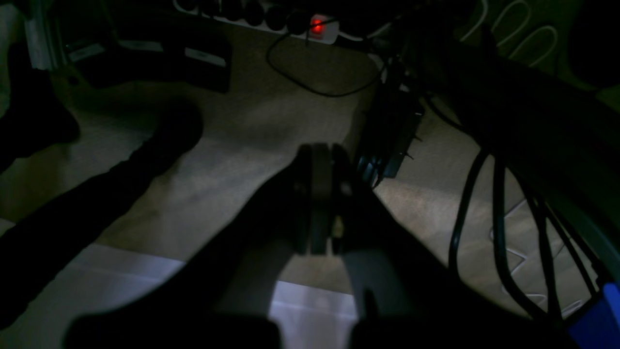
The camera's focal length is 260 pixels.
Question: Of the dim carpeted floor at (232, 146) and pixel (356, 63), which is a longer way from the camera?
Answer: the dim carpeted floor at (232, 146)

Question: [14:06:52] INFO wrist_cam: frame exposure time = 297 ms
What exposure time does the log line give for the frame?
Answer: The log gives an exposure time of 297 ms.

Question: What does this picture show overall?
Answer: A dimly lit floor seen from above, with dark cables on the right, a person's legs on the left, a red glow at the top and a dark, blurry gripper in the foreground.

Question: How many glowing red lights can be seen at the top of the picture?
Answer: Just one

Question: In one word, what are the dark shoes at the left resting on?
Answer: Floor

